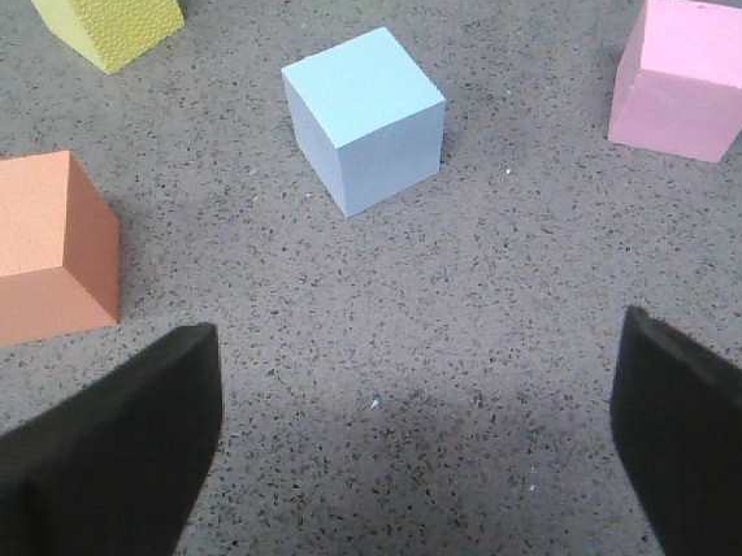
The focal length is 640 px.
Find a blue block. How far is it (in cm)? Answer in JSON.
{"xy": [368, 113], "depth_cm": 30.1}
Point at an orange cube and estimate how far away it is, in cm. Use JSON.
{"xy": [59, 225], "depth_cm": 26.5}
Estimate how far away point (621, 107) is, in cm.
34.9
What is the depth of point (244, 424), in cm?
28.3
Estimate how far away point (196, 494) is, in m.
0.100
